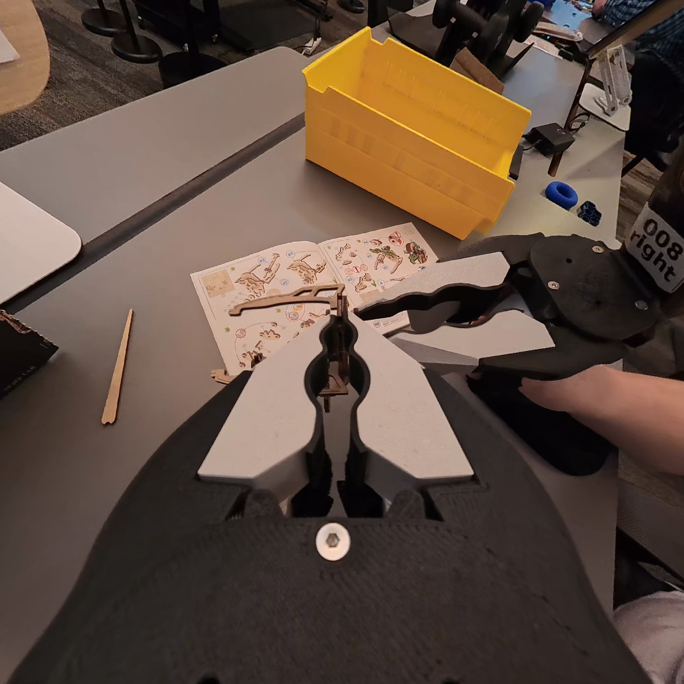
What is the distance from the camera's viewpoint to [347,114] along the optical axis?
345mm

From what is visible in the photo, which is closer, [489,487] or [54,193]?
[489,487]

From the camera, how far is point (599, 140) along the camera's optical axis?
2.588ft

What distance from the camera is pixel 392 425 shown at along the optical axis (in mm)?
76

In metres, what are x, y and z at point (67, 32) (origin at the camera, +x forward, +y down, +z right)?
(1.543, -1.661, -1.474)

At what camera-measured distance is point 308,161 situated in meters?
0.423

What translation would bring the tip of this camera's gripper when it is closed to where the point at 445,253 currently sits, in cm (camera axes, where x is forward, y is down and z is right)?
(25.1, -11.1, 14.7)

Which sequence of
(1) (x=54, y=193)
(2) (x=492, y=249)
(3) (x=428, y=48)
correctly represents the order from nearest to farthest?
1. (2) (x=492, y=249)
2. (1) (x=54, y=193)
3. (3) (x=428, y=48)

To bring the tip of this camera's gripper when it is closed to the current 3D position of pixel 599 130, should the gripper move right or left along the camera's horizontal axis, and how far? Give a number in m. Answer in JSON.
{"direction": "right", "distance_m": 0.739}

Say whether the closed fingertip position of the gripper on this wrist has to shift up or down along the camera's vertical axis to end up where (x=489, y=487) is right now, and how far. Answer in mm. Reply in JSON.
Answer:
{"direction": "down", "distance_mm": 46}

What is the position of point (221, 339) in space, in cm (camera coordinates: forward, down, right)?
(27.6, -0.2, -11.6)

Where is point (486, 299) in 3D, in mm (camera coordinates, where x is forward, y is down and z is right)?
(174, -26, 88)

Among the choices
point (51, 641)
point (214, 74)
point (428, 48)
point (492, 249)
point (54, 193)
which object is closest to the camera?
point (51, 641)

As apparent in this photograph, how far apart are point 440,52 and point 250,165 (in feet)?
2.390

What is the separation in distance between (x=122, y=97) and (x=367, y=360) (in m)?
2.101

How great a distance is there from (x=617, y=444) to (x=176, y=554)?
15.39 inches

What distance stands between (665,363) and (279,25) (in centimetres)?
328.7

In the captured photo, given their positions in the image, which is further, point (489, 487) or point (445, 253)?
point (445, 253)

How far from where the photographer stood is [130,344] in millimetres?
257

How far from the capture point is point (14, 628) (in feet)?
0.564

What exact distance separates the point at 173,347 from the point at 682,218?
0.339 meters

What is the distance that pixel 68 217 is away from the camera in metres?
0.296

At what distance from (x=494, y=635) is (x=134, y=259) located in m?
0.366

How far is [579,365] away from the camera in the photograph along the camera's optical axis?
14.2cm

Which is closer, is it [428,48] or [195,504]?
[195,504]

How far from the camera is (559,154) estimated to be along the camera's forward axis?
2.282 ft

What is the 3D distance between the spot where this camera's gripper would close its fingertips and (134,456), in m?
0.202
